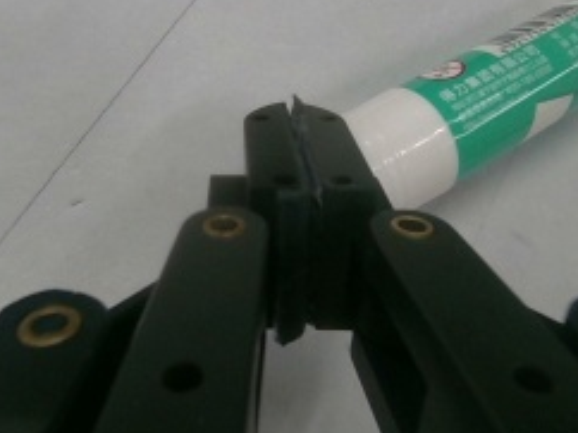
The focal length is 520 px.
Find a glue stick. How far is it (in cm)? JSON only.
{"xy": [438, 125], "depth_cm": 10.0}
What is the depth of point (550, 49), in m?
0.113
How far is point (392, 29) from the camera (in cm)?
14.1
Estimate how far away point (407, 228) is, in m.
0.080
